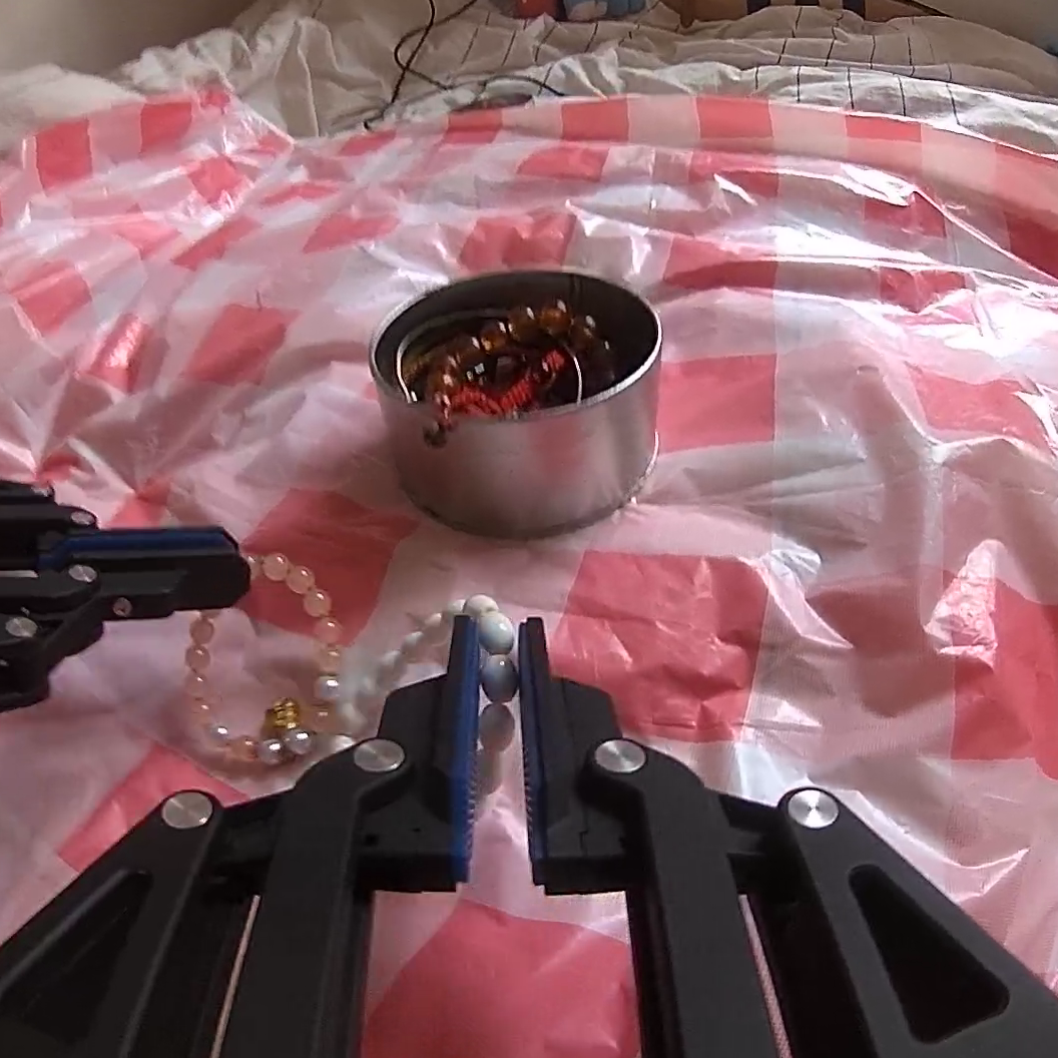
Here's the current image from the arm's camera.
### need width of the metal tin at x=525, y=457
Tell me briefly.
Maybe 8.8 cm.

### please estimate depth for the metal tin at x=525, y=457
Tell me briefly.
17.9 cm, roughly.

